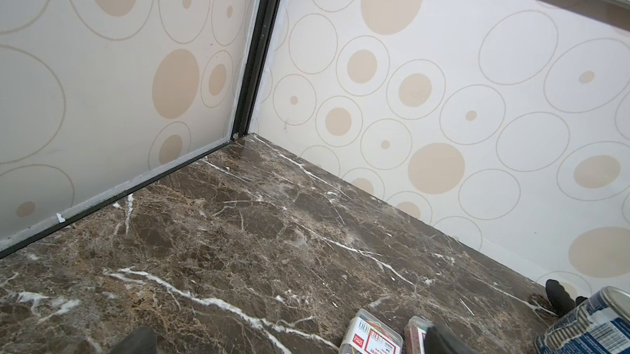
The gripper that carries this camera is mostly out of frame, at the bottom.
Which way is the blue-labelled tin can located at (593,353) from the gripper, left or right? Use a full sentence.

Relative to the gripper, the blue-labelled tin can located at (593,353) is on the right.

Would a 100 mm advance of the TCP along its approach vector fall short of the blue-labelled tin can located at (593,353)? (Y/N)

Y

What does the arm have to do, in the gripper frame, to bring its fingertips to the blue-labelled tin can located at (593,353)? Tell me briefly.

Move 366 mm right, 220 mm down and 141 mm forward.

